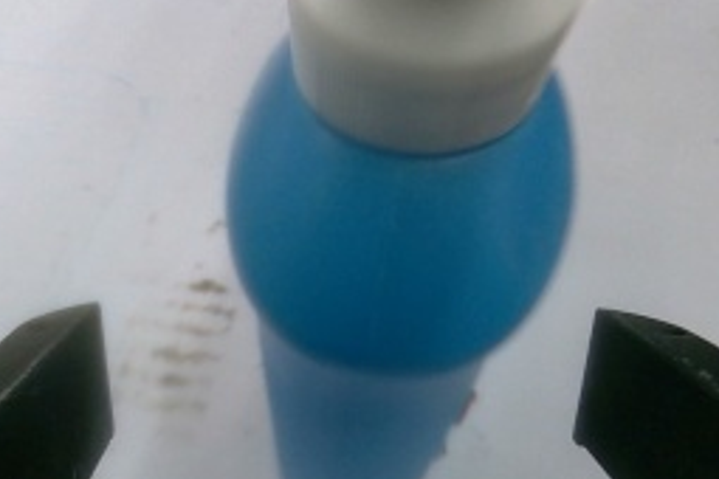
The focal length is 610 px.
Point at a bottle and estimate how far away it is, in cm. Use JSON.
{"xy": [398, 170], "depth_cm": 7.6}
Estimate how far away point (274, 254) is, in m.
0.09
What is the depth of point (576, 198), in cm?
28.4
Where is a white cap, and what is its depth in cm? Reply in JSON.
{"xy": [424, 54], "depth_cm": 6.3}
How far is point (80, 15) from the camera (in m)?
0.36
